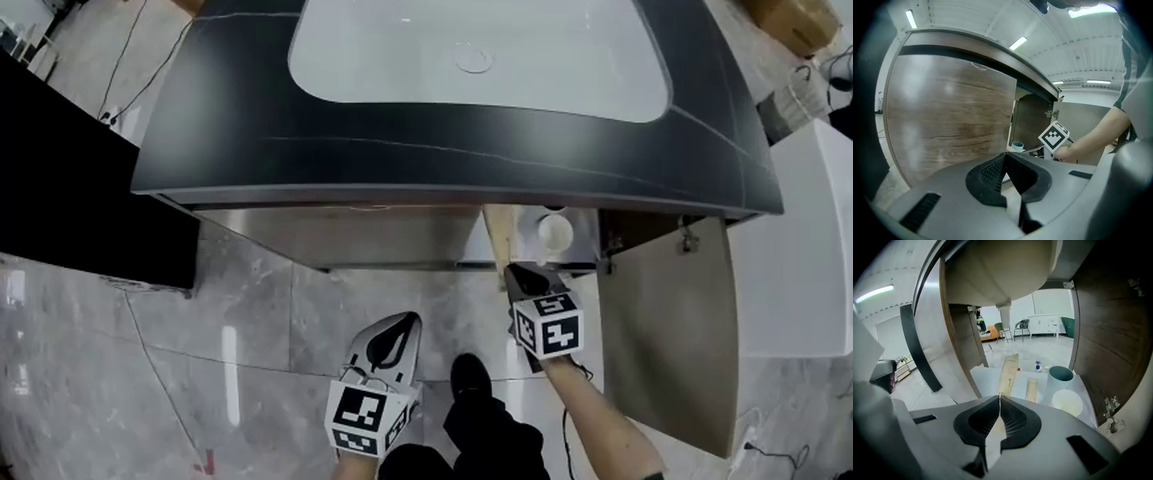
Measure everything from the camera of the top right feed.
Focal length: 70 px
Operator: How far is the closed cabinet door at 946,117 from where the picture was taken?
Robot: 136 millimetres
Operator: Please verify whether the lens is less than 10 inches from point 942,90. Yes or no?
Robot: yes
